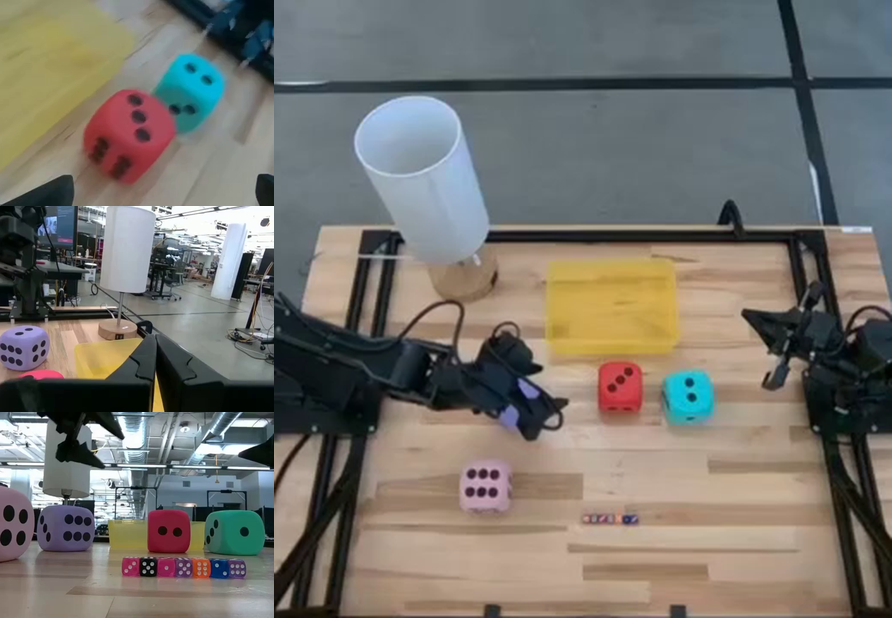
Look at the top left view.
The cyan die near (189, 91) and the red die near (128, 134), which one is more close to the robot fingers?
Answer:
the red die
